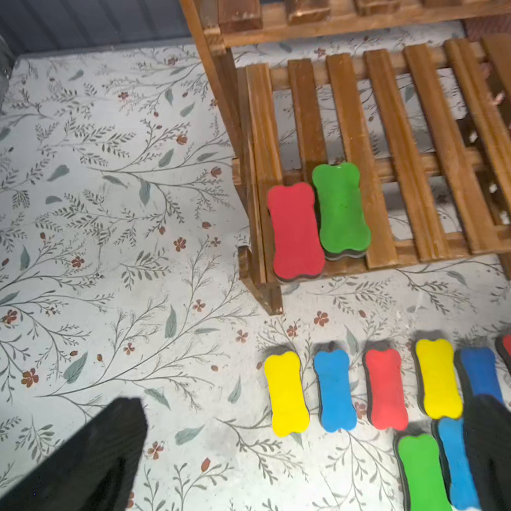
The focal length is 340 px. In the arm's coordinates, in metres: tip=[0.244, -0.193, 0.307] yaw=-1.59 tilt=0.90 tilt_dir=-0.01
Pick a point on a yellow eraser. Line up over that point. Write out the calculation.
Yellow eraser: pixel (290, 413)
Spot straight below the gripper: (301, 394)
Gap right in the picture: about -0.011 m
Gap up in the picture: about -0.015 m
Picture right, in the arm's axes = (cos(yaw), sin(yaw)) = (cos(-1.59), sin(-1.59)) = (-0.019, -1.000)
Picture up, in the arm's axes = (-sin(yaw), cos(yaw)) = (1.000, -0.019)
Move = gap right * picture right + gap up * picture up = -0.011 * (-0.019, -1.000) + (-0.015) * (1.000, -0.019) = (-0.015, 0.011) m
Goal = tip + move = (0.244, -0.193) + (-0.015, 0.011) = (0.229, -0.182) m
Distance to move = sqrt((-0.015)^2 + 0.011^2) = 0.019 m
Lined up to begin with (within 0.02 m)? 0.019 < 0.02, so yes
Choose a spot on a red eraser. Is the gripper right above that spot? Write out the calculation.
Red eraser: pixel (300, 260)
Spot straight below the gripper: (301, 394)
Gap right in the picture: about 0.000 m
Gap up in the picture: about 0.084 m
Picture right, in the arm's axes = (cos(yaw), sin(yaw)) = (cos(-1.59), sin(-1.59)) = (-0.019, -1.000)
Picture up, in the arm's axes = (-sin(yaw), cos(yaw)) = (1.000, -0.019)
Move = gap right * picture right + gap up * picture up = 0.000 * (-0.019, -1.000) + 0.084 * (1.000, -0.019) = (0.084, -0.002) m
Goal = tip + move = (0.244, -0.193) + (0.084, -0.002) = (0.328, -0.195) m
Distance to move = sqrt(0.084^2 + (-0.002)^2) = 0.084 m
Lined up (within 0.02 m)? 0.084 >= 0.02, so no
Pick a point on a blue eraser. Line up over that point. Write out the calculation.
Blue eraser: pixel (331, 362)
Spot straight below the gripper: (301, 394)
Gap right in the picture: about 0.031 m
Gap up in the picture: about 0.029 m
Picture right, in the arm's axes = (cos(yaw), sin(yaw)) = (cos(-1.59), sin(-1.59)) = (-0.019, -1.000)
Picture up, in the arm's axes = (-sin(yaw), cos(yaw)) = (1.000, -0.019)
Move = gap right * picture right + gap up * picture up = 0.031 * (-0.019, -1.000) + 0.029 * (1.000, -0.019) = (0.028, -0.032) m
Goal = tip + move = (0.244, -0.193) + (0.028, -0.032) = (0.272, -0.225) m
Distance to move = sqrt(0.028^2 + (-0.032)^2) = 0.043 m
Lined up to begin with (within 0.02 m)? 0.043 >= 0.02, so no
